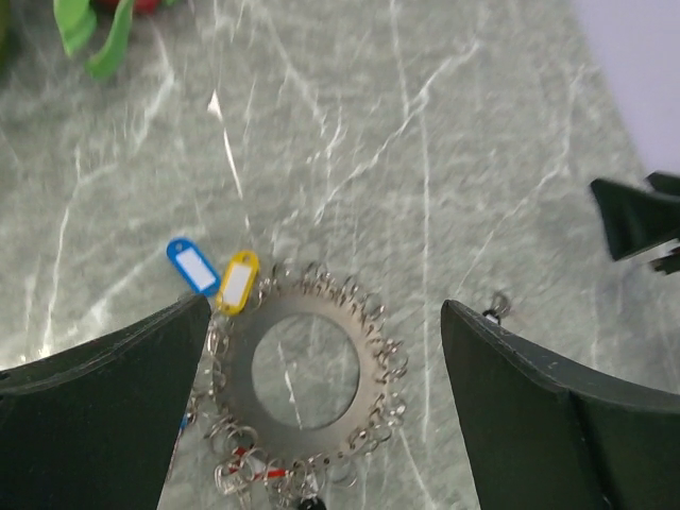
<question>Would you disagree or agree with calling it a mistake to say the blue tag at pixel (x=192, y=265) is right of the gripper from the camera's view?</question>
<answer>agree</answer>
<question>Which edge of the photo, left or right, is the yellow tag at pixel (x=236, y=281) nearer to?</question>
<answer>left</answer>
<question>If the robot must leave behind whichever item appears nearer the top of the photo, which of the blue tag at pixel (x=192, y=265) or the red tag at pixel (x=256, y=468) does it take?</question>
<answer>the red tag</answer>
